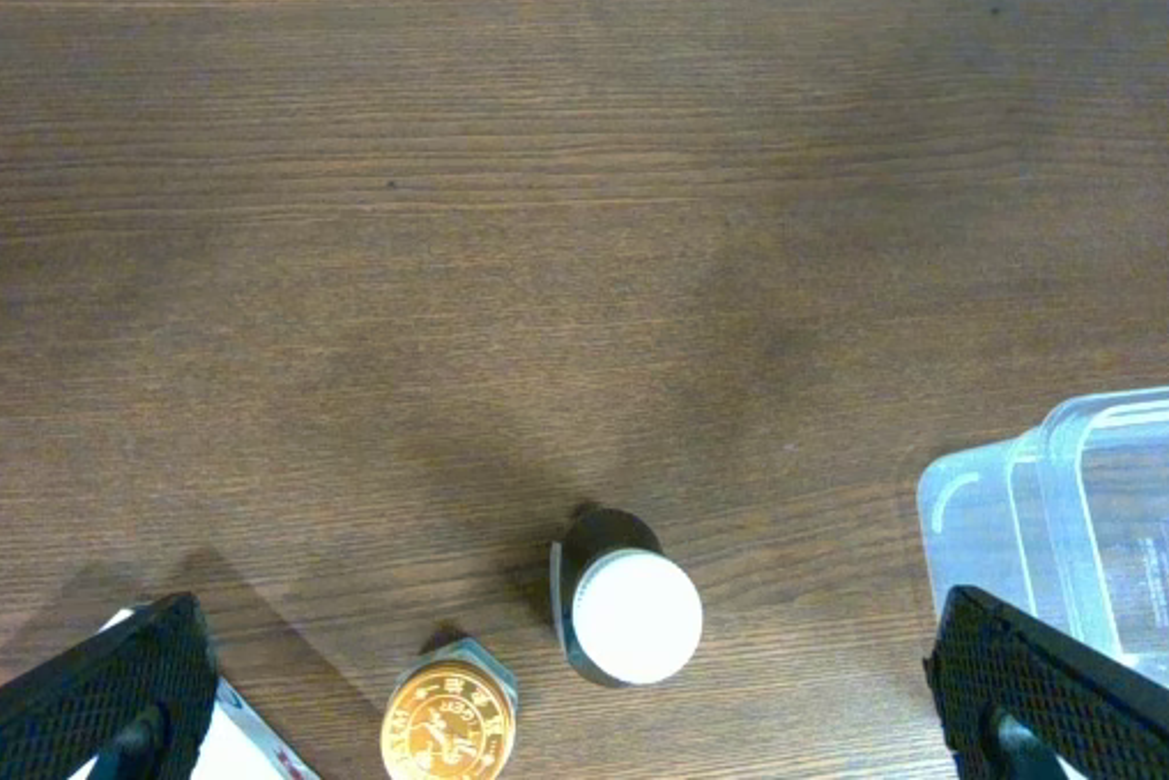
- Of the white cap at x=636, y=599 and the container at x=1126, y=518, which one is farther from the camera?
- Looks like the container.
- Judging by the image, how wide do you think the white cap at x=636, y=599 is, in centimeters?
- Approximately 3.0 centimeters.
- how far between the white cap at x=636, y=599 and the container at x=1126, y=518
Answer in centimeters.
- Roughly 24.8 centimeters.
